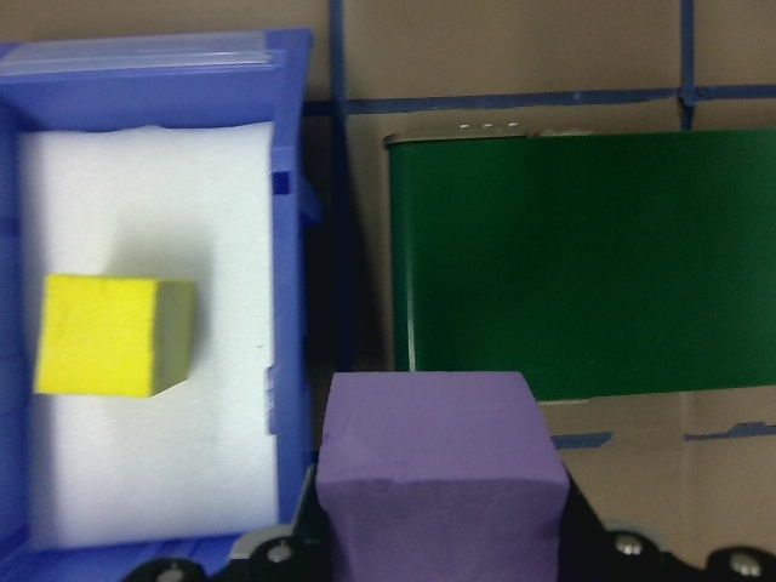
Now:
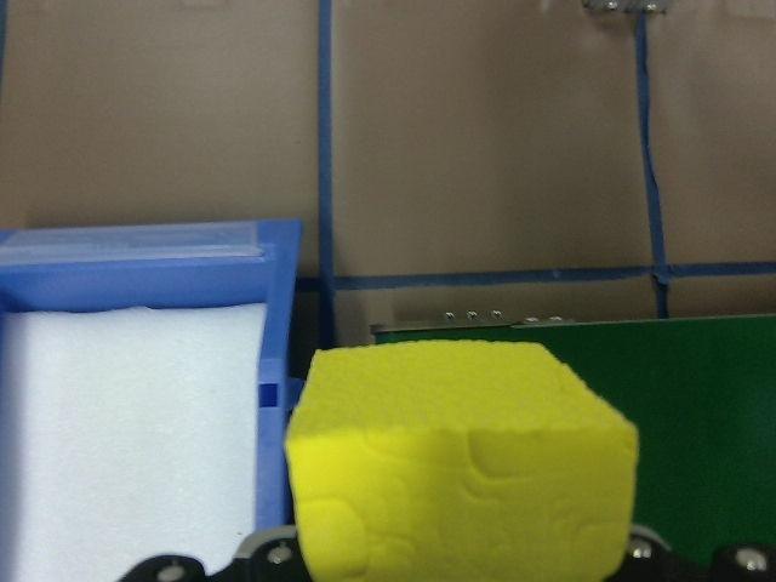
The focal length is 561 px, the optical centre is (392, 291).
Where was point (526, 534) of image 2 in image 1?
moved
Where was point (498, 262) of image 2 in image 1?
[518, 84]
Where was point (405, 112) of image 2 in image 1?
out of view
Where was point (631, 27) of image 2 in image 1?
out of view
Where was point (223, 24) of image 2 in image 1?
out of view
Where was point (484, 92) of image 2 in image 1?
out of view
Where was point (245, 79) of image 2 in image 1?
out of view
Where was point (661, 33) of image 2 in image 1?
out of view
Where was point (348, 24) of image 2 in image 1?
out of view
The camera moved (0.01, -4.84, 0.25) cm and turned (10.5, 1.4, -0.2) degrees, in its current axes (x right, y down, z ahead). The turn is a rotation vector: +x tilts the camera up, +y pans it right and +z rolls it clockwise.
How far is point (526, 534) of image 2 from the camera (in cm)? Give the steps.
In image 1: it moved, so can't triangulate
Estimated depth ≈ 10.2 cm
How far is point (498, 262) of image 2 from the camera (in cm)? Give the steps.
In image 1: (518, 84)
Lens distortion: small
With the camera's turn undone = (518, 84) rotated by (-10.5, -1.4, 0.2) degrees = (498, 196)
Disparity in y = 196 - 262 = -66 px
Pixels from centre = 196 - 291 = -95 px
Depth = (focal length * move down - pixels from centre * move ahead) / disparity = (561 * (-4.84) - (-95) * 0.25) / (-66) = (-2715.24 - (-23.75)) / (-66) = -2691.49 / (-66) = 40.8 cm
